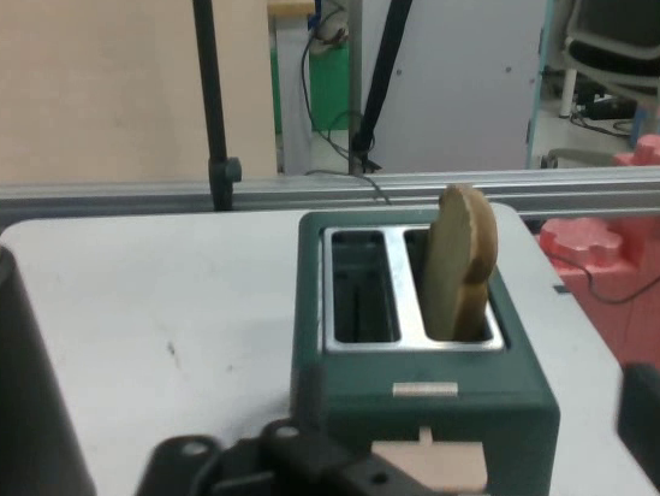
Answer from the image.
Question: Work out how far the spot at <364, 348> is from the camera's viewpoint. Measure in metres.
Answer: 0.370

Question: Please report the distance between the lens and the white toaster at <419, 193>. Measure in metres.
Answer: not in view

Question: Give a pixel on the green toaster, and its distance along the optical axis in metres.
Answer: <424, 375>, 0.351 m

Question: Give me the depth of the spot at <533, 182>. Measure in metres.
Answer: 1.091

